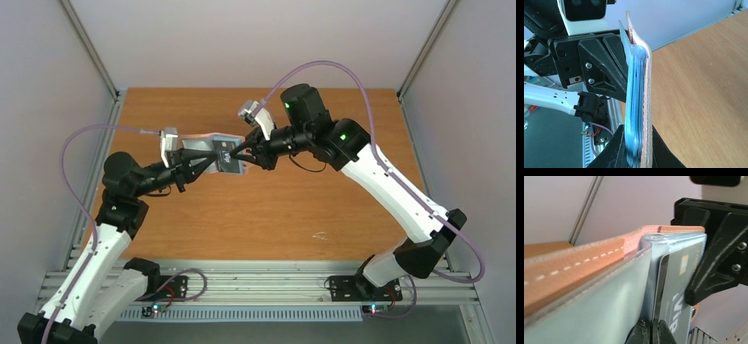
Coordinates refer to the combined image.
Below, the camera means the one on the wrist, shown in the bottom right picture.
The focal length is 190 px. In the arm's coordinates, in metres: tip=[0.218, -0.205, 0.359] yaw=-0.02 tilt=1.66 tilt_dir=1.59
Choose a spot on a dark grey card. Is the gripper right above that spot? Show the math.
Dark grey card: at (678, 294)
Spot straight below the gripper: (651, 330)
Offset right in the image ≈ 0.010 m
Offset up in the image ≈ 0.021 m
Image right, in the arm's axes = (cos(yaw), sin(yaw)) = (cos(-0.02), sin(-0.02)) = (1.000, -0.020)
Image up, in the arm's axes = (-sin(yaw), cos(yaw)) = (0.020, 1.000)
Move = offset right * image right + offset up * image up = 0.010 * (1.000, -0.020) + 0.021 * (0.020, 1.000) = (0.010, 0.021) m
Goal = tip + move = (0.218, -0.205) + (0.010, 0.021) = (0.228, -0.184) m
Length of the move = sqrt(0.010^2 + 0.021^2) = 0.023 m
Lined up (within 0.02 m)? 0.023 >= 0.02, so no
